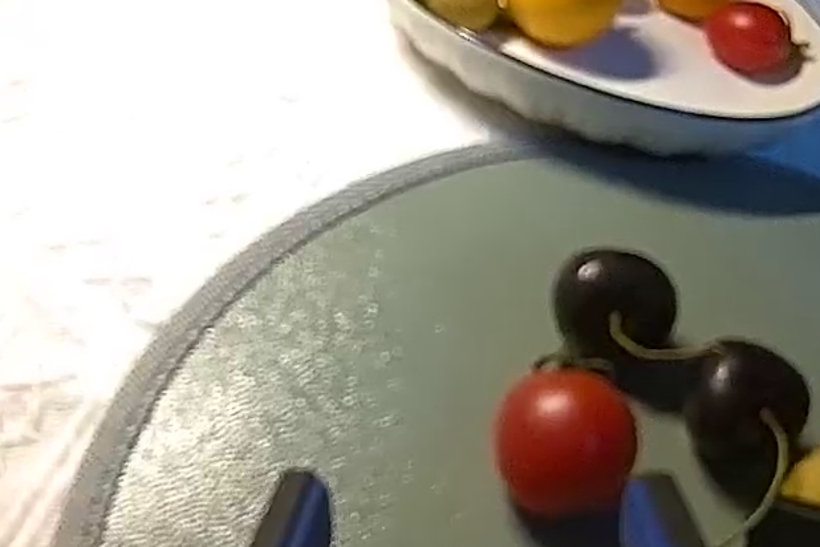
**Is a gripper opening of 5 cm too small to fit around the red tomato at (561, 429)?**
No

**When the red tomato at (561, 429) is moved to the white plate at (636, 105), is the motion up or down in the image?**
up

**To get to the white plate at (636, 105), which way along the depth axis does the red tomato at (561, 429) move, closer to the camera or farther from it?**
farther

**Should the red tomato at (561, 429) go left or right if it is to be horizontally centred in this photo?**
left

**Is it left or right that the white plate at (636, 105) needs to move in order to be horizontally centred in the image?**
left

